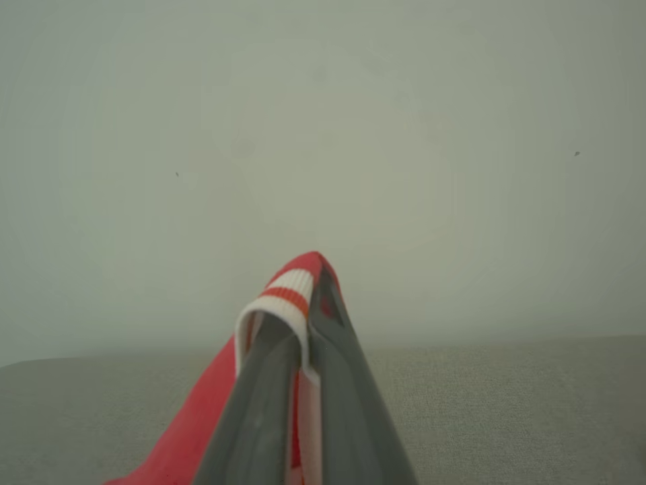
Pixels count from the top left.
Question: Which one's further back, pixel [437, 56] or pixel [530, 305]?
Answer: Pixel [530, 305]

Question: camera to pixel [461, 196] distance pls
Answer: Roughly 480 millimeters

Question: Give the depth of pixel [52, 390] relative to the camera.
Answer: Roughly 407 millimeters

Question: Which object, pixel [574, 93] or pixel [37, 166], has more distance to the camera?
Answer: Pixel [37, 166]

